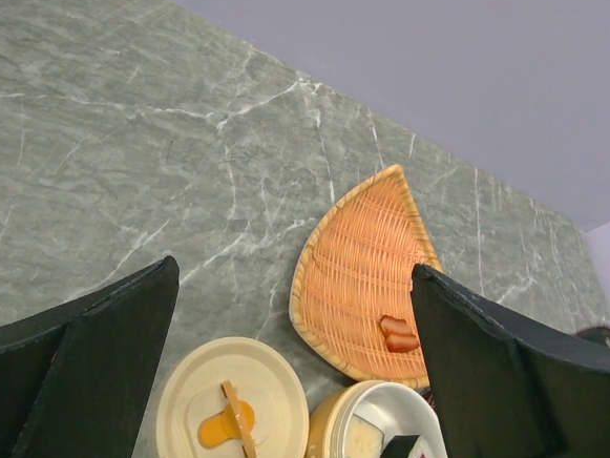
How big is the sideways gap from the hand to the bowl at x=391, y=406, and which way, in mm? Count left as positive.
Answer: -73
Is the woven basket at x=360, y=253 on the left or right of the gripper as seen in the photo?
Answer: right
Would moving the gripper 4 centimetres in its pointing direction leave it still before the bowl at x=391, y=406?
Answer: no
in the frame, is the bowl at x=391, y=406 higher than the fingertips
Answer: no
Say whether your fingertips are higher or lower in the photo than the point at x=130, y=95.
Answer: lower
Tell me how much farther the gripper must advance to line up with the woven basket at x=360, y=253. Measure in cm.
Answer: 17.2
